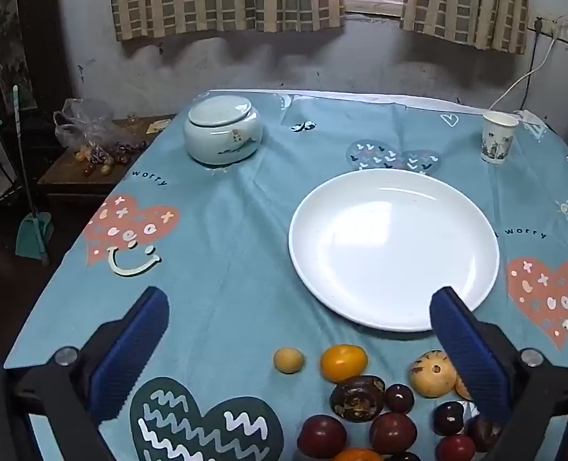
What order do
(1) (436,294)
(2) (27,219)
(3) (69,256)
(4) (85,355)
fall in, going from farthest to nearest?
(2) (27,219) → (3) (69,256) → (1) (436,294) → (4) (85,355)

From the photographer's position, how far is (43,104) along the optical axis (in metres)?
1.118

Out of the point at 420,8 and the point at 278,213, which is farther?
the point at 420,8

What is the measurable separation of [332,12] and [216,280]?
0.957 metres

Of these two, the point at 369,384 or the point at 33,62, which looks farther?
the point at 33,62

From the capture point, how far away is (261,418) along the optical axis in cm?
25.7

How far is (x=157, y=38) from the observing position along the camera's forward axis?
1077 millimetres

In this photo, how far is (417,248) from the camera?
38.2 centimetres

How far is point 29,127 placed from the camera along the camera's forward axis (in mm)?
1169

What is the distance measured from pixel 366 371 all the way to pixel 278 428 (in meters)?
0.099

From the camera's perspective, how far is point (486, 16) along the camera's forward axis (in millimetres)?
678

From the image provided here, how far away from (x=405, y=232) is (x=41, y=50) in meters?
1.574

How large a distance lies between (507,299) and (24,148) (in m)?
1.886

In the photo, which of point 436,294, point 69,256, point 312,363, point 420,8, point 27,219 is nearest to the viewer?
point 436,294

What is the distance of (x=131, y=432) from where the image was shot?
0.790ft

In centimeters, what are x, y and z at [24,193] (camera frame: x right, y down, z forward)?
(-146.2, -15.9, 139.0)

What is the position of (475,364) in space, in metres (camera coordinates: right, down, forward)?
(0.054, 0.040, 0.076)

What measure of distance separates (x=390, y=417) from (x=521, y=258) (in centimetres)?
28.6

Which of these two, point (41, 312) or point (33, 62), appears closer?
point (41, 312)

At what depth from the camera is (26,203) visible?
1442 millimetres

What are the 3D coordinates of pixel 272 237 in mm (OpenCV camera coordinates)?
(-15, 9, 410)

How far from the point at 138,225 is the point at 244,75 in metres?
0.934

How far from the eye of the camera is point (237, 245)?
40.6cm
